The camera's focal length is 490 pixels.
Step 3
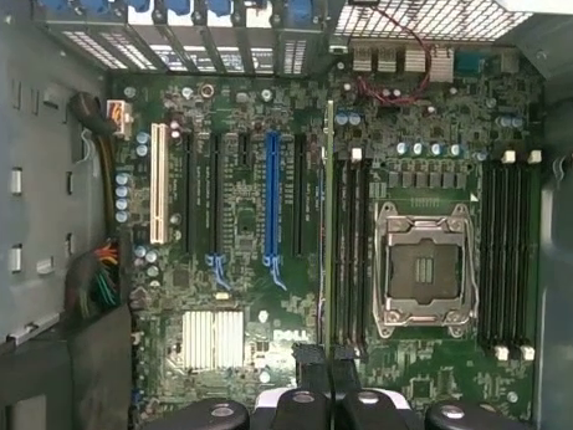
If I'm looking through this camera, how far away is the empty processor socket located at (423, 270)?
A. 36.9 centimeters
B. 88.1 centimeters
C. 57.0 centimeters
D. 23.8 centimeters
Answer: A.
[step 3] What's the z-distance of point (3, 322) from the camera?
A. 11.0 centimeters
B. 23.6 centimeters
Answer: B.
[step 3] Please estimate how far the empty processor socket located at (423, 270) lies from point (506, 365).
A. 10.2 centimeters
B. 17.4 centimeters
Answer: A.
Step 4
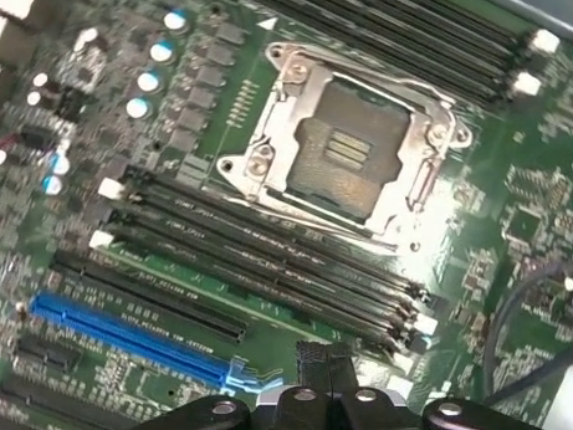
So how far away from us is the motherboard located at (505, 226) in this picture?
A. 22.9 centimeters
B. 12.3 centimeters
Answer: A.
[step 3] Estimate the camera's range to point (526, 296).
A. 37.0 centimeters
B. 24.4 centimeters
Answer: A.
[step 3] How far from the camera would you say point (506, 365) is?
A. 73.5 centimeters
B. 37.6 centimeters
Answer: B.
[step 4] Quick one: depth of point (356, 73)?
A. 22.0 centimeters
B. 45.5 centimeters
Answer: A.
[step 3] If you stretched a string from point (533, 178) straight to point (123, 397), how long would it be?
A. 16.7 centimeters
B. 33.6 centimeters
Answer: B.
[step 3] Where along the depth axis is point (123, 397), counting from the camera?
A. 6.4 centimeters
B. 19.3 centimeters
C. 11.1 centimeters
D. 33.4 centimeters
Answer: D.
